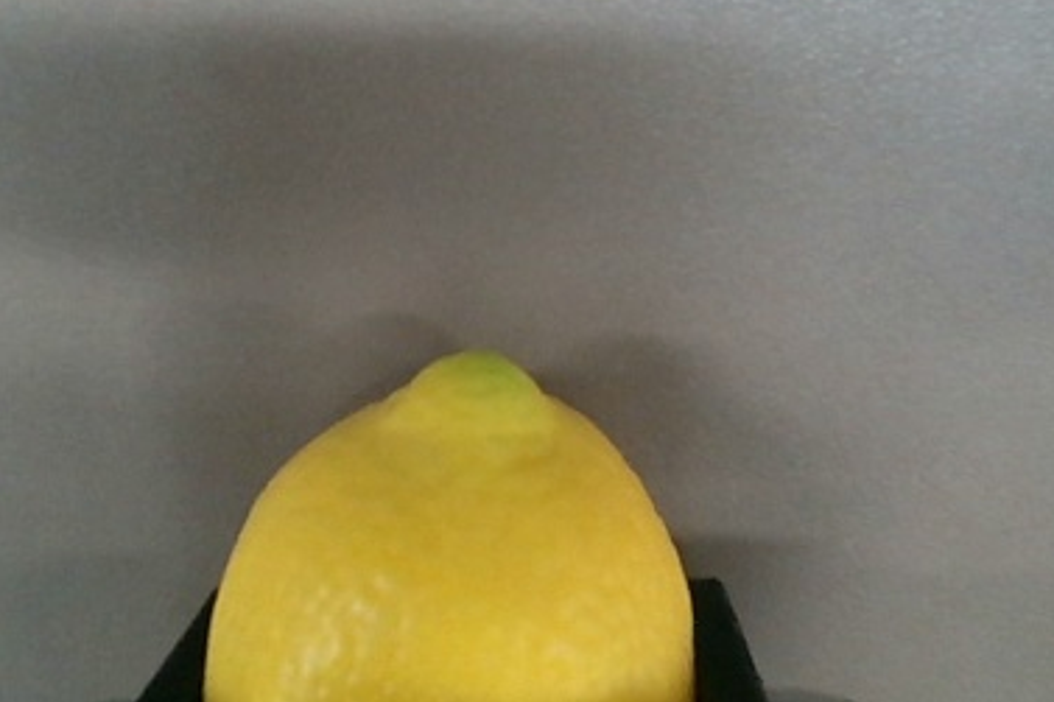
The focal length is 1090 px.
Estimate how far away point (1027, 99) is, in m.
0.144
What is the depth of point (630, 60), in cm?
14.6
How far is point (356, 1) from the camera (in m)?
0.146
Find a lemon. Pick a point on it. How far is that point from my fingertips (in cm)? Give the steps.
Where the fingertips would meet: at (467, 630), depth ≈ 16.4 cm
Lemon: at (448, 681), depth ≈ 11.3 cm
Ahead = object depth - fingertip depth = 11.3 - 16.4 = -5.1 cm
Right of the fingertips ≈ 0.1 cm
Down from the fingertips ≈ -1.3 cm
Straight-line distance = √(ahead² + right² + down²) = √((-5.1)² + 0.1² + (-1.3)²) = 5.3 cm
